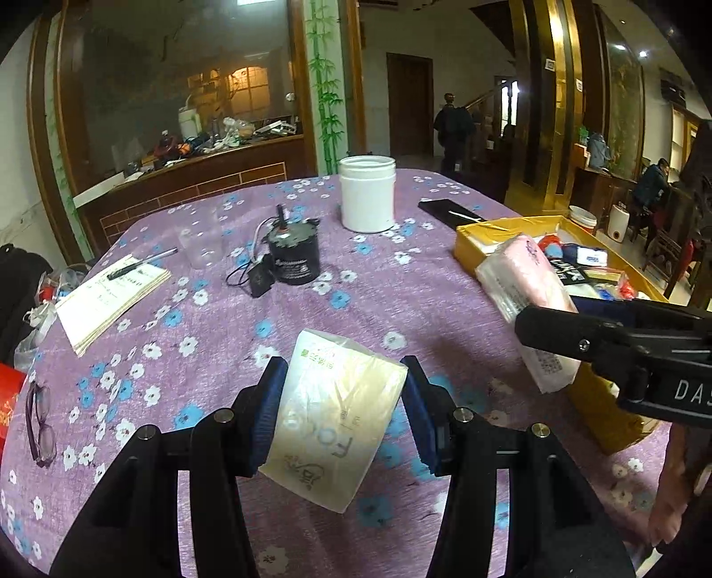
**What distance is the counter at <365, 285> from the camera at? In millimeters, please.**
298 millimeters

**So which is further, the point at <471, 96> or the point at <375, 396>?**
the point at <471, 96>

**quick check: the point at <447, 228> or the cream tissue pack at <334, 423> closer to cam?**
the cream tissue pack at <334, 423>

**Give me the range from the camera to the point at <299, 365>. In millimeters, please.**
103 millimeters

